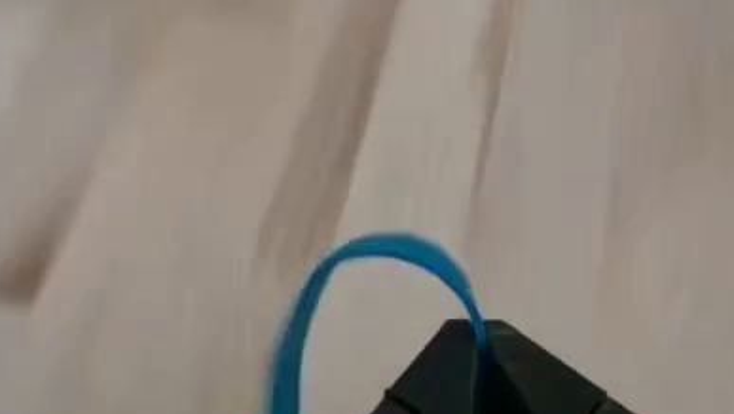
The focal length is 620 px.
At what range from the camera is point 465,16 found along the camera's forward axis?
24.7cm

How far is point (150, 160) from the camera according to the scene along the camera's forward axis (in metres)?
0.227

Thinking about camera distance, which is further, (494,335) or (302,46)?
(302,46)

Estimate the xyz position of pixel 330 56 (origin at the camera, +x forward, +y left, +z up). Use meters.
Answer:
(0.242, 0.013, 0.058)

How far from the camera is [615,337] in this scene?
0.193m

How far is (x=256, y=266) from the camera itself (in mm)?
208

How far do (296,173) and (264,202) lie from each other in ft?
0.050

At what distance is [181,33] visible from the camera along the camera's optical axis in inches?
9.81

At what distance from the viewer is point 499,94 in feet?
0.760

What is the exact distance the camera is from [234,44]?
24.6 centimetres

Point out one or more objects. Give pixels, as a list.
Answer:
- blue rubber band (368,247)

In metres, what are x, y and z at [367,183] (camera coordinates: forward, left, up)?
(0.219, 0.000, 0.008)

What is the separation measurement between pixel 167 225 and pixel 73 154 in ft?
0.153

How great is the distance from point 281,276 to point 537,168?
9.8 centimetres

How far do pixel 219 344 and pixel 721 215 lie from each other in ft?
0.584

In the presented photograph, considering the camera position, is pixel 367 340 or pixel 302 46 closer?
pixel 367 340

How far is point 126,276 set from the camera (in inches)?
8.25
